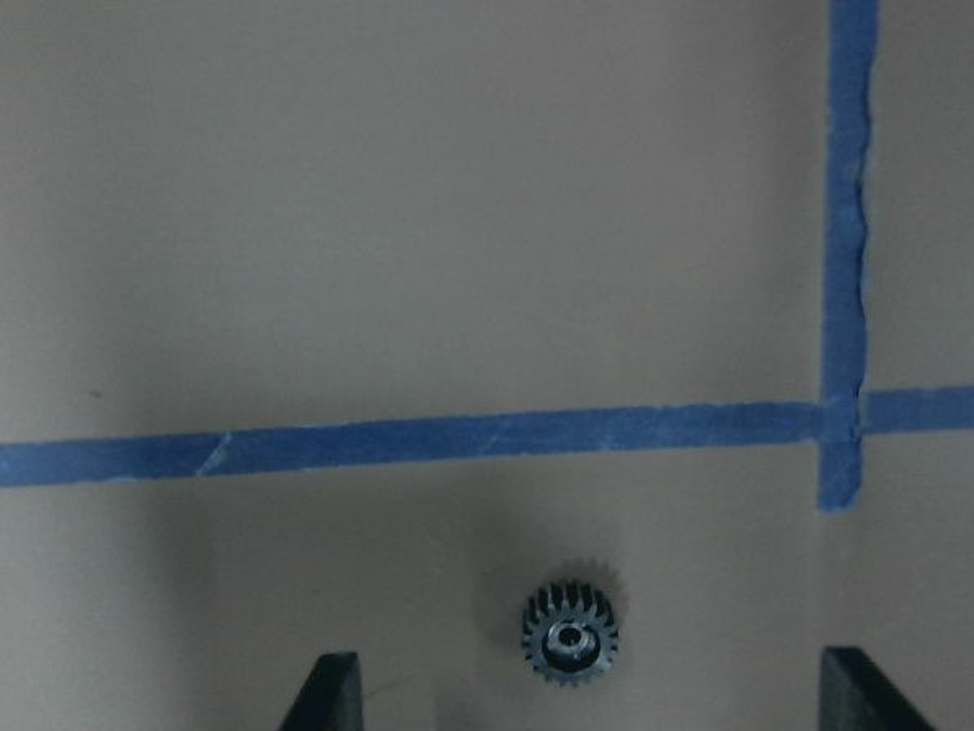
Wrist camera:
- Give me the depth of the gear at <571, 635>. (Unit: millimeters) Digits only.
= 173
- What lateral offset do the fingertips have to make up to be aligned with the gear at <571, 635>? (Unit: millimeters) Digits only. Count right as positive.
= -2
